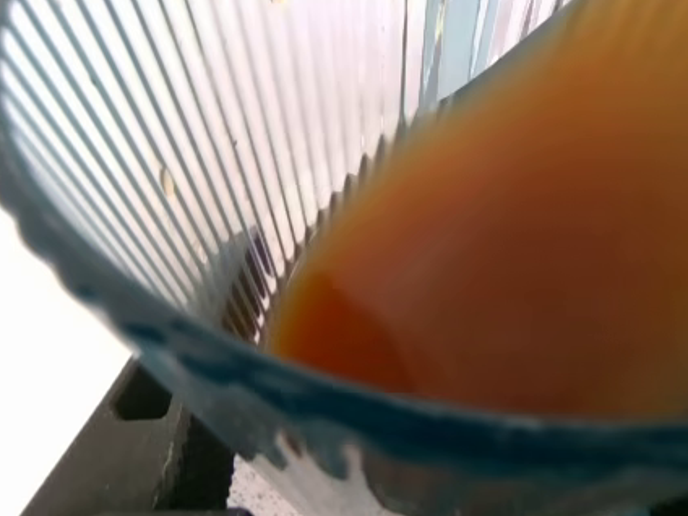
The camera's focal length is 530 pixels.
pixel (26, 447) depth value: 33.2 centimeters
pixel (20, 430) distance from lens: 32.5 centimeters
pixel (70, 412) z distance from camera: 33.1 centimeters
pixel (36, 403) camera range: 32.0 centimeters
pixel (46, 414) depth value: 32.6 centimeters
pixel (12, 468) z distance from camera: 33.5 centimeters
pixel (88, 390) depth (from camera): 32.8 centimeters
